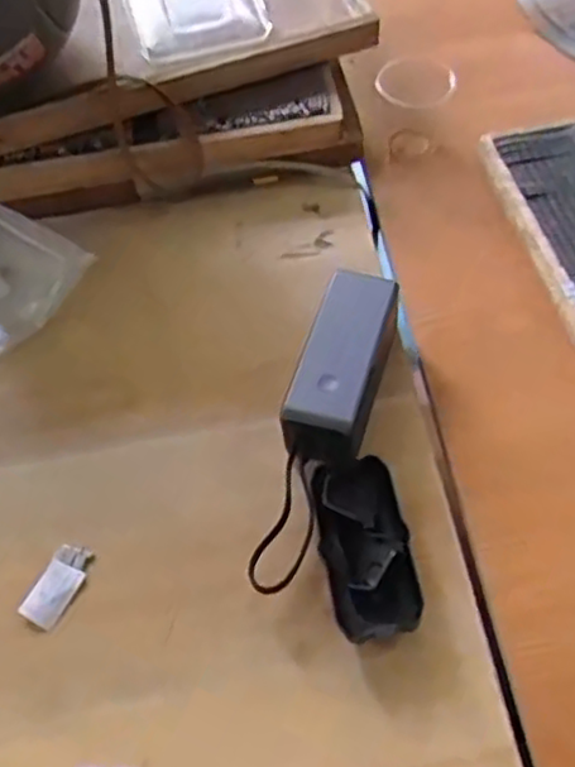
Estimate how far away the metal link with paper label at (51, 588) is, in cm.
50.5
